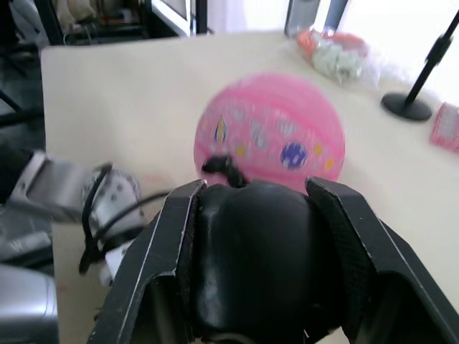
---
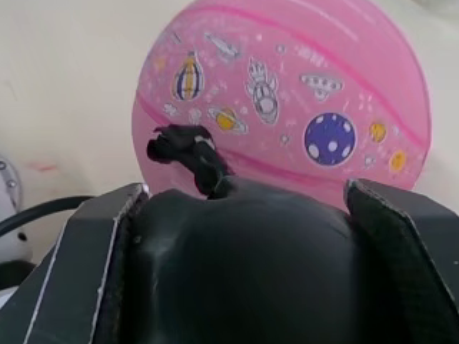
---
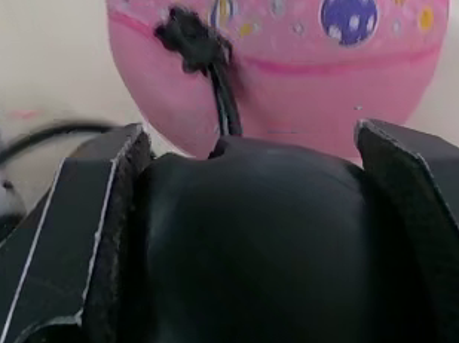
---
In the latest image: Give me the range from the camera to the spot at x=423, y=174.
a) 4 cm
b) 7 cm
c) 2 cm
b
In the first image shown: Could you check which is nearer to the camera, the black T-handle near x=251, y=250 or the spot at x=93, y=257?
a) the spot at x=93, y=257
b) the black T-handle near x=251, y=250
b
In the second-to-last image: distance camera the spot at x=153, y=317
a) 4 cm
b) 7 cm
b
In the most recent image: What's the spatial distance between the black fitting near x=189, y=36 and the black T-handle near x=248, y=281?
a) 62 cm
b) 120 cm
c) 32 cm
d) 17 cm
d
